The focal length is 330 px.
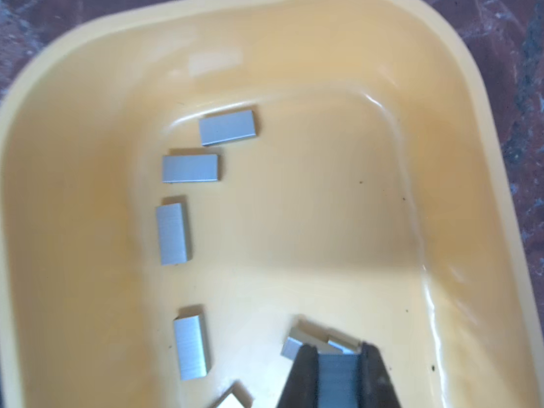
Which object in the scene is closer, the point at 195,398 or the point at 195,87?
the point at 195,87

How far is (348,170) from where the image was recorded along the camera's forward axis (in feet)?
0.542

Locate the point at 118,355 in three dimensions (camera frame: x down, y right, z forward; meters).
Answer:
(0.058, -0.061, 0.160)

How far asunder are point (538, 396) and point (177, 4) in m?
0.166

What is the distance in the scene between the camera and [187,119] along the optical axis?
0.177 meters

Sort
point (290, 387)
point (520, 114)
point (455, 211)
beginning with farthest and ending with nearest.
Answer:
point (520, 114) → point (455, 211) → point (290, 387)

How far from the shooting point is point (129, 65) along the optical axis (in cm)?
13.2

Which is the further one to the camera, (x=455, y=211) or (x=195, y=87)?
(x=195, y=87)

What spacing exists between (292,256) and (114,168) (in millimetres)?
91

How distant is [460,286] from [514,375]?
37 millimetres

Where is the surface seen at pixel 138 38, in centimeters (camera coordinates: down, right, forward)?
(-5.4, -4.5, 12.0)

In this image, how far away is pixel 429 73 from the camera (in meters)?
0.114

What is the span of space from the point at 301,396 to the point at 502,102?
0.166 m

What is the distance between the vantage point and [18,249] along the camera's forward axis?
0.414 feet

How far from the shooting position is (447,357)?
0.517 feet

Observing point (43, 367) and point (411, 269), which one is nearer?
point (43, 367)

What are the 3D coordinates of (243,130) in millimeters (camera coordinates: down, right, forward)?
(-35, -13, 168)

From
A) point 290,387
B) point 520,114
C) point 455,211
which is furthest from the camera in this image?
point 520,114

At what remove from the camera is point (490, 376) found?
128 mm

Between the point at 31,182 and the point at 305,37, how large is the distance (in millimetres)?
108

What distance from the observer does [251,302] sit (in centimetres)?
17.5

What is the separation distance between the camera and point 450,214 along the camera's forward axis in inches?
5.26

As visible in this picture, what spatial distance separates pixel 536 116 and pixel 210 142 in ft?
0.566
